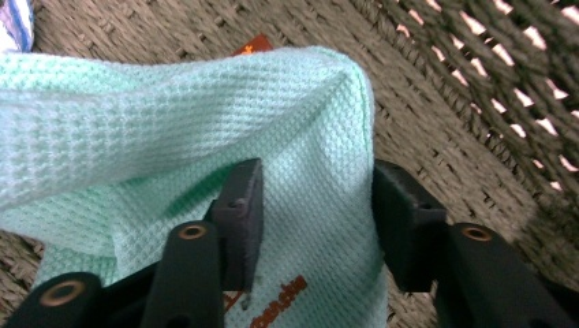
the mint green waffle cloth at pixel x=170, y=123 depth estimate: 8.0 cm
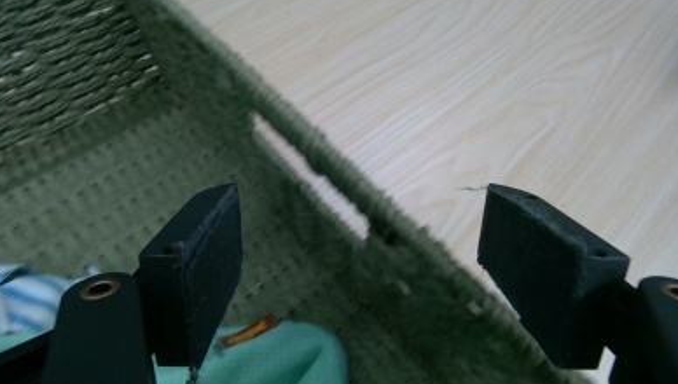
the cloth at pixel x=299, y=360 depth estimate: 17.9 cm
